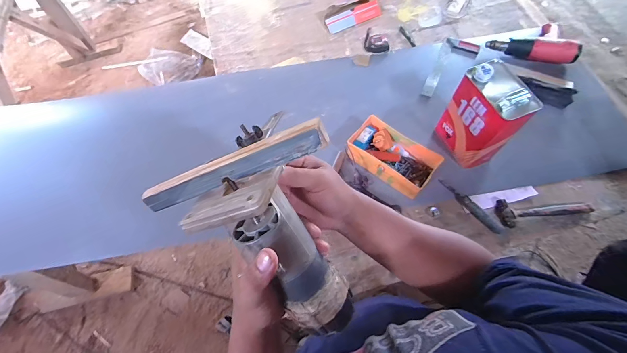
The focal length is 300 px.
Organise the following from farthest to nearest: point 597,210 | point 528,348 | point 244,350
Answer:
1. point 597,210
2. point 244,350
3. point 528,348

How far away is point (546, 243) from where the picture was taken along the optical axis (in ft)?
5.495

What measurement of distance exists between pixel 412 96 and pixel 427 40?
0.304 m

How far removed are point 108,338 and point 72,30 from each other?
2021mm

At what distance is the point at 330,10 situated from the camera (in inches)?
46.57

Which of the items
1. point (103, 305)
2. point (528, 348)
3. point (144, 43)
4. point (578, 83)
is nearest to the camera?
point (528, 348)

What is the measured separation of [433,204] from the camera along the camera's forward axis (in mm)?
877

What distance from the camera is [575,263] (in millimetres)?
1626

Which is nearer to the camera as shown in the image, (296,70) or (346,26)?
(296,70)

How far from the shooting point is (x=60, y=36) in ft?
6.668

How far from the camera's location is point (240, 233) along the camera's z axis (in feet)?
1.005

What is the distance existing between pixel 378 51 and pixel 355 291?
843 mm

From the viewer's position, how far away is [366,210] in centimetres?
38.9

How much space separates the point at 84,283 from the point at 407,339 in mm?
1665

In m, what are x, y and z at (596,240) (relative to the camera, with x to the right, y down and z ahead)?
(1.542, 0.346, 1.654)

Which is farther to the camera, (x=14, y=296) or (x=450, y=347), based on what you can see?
(x=14, y=296)

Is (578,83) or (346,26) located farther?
(346,26)

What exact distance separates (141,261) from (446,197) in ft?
5.077

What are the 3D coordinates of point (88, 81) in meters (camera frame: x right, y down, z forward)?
(-1.681, -0.709, 2.268)

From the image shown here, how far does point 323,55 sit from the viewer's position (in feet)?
3.758

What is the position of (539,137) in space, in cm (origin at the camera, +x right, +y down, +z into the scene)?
(75.3, -13.1, 101.4)

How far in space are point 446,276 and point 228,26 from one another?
122.7 cm

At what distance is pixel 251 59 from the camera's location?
1.153 metres
